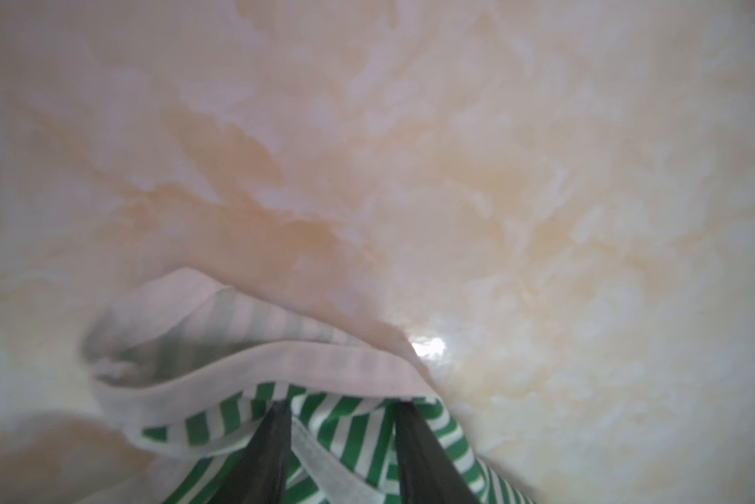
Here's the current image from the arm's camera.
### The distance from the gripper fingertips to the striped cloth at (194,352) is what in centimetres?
5.0 cm

